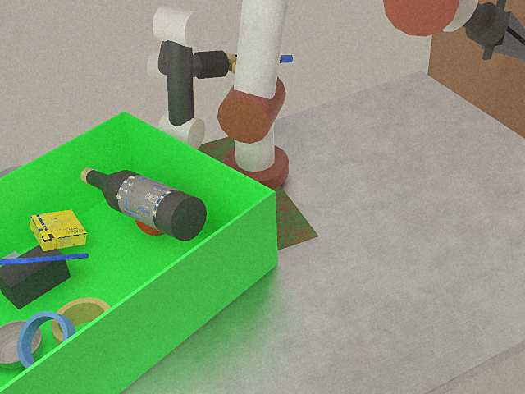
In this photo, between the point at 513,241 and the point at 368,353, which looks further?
the point at 513,241

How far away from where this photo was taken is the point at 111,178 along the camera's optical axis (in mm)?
1280

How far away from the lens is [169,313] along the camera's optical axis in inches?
44.45

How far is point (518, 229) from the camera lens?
1372mm

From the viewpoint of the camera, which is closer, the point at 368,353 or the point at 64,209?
the point at 368,353

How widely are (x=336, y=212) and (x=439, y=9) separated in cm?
51.4

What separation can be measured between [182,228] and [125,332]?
202mm

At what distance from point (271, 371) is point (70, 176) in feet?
1.817

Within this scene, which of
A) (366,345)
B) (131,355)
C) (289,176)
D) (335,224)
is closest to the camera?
(131,355)

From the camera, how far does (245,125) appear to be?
4.574 feet

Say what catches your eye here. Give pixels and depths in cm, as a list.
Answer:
- bottle (150,202): 119.7 cm
- phone (43,258): 113.5 cm

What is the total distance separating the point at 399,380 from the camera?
43.96 inches

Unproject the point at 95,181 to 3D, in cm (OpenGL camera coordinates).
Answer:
(-30.9, 2.8, -133.9)

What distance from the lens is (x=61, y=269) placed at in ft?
4.226

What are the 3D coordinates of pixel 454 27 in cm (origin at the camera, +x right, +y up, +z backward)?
(28.7, 25.4, -108.5)

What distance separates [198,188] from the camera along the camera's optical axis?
1.371 meters

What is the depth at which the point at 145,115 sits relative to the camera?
11.272 feet

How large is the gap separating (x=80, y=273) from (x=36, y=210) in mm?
153
